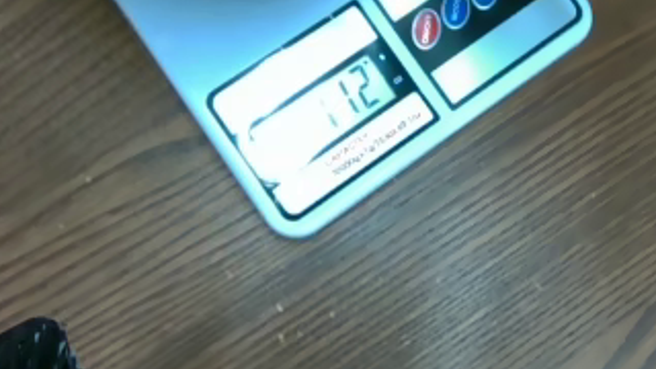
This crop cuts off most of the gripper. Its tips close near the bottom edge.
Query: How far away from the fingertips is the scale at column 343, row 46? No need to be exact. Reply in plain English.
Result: approx 0.17 m
